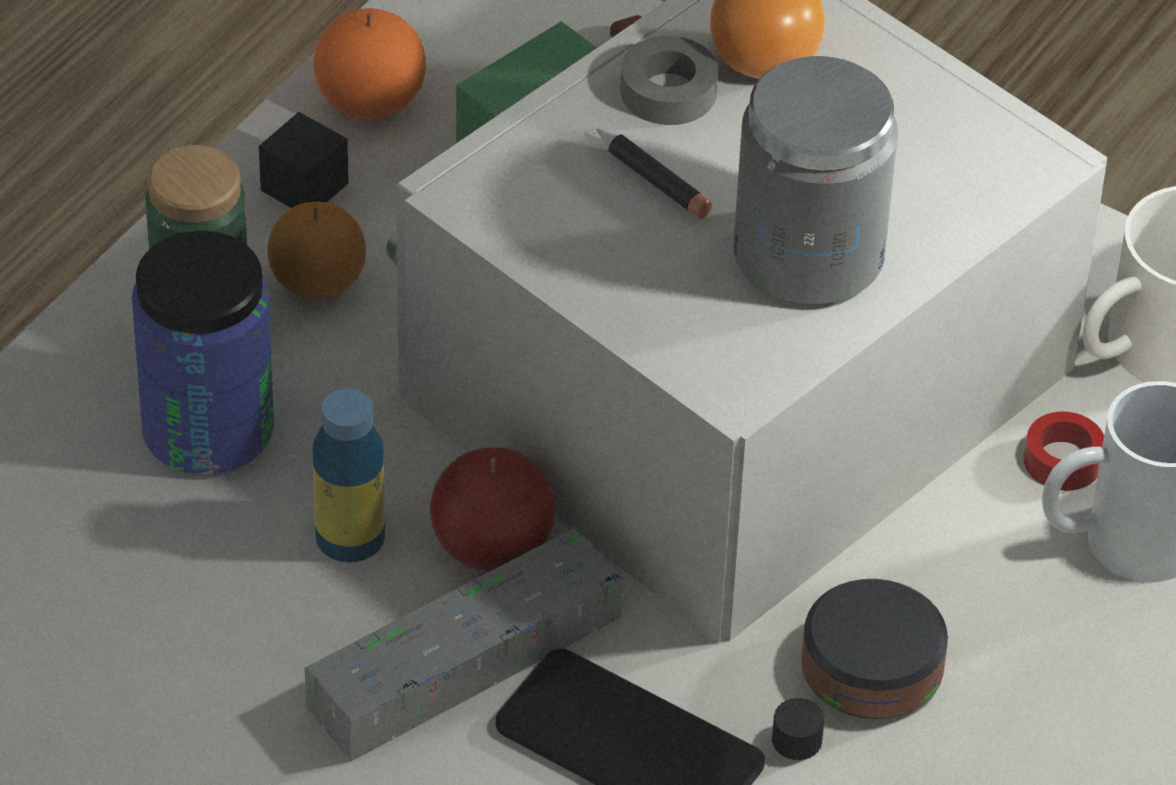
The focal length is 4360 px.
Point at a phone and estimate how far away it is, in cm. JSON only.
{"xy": [619, 730], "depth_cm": 254.7}
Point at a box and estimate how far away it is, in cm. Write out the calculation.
Location: (462, 642)
Edge pixels: (317, 719), (609, 564)
Apparent size = √((609 − 317)² + (719 − 564)²) = 331 px
Physical size ≈ 19.8 cm
Depth = focal length × physical size / apparent size = 4360 × 19.8 / 331 = 260.8 cm
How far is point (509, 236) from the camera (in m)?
2.577
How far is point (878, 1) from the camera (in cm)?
411.4
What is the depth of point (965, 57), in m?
4.065
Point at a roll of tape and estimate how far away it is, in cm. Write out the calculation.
Location: (668, 98)
Edge pixels: (621, 80), (717, 80)
Apparent size = 717 − 621 = 96 px
Physical size ≈ 5.8 cm
Depth = focal length × physical size / apparent size = 4360 × 5.8 / 96 = 263.4 cm
